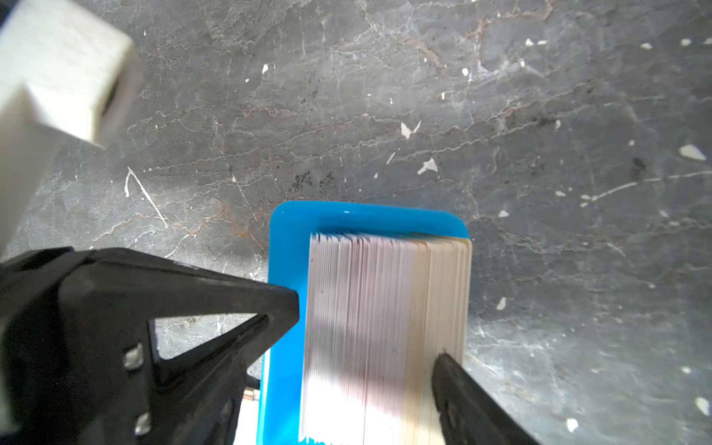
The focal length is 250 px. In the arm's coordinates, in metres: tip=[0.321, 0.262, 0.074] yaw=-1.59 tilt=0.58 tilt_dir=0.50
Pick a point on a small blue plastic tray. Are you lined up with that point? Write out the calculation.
Small blue plastic tray: pixel (278, 425)
Going straight down, the gripper lands at: (352, 352)
Error right in the picture ~ -0.046 m
Error up in the picture ~ -0.050 m
Picture right, in the arm's axes = (cos(yaw), sin(yaw)) = (cos(-1.59), sin(-1.59)) = (-0.019, -1.000)
Picture up, in the arm's axes = (-sin(yaw), cos(yaw)) = (1.000, -0.019)
Move = error right * picture right + error up * picture up = -0.046 * (-0.019, -1.000) + (-0.050) * (1.000, -0.019) = (-0.049, 0.047) m
Goal = tip + move = (0.321, 0.262) + (-0.049, 0.047) = (0.272, 0.309) m
Length of the move = sqrt((-0.049)**2 + 0.047**2) = 0.068 m
Lined up (within 0.02 m)? 0.068 >= 0.02, so no
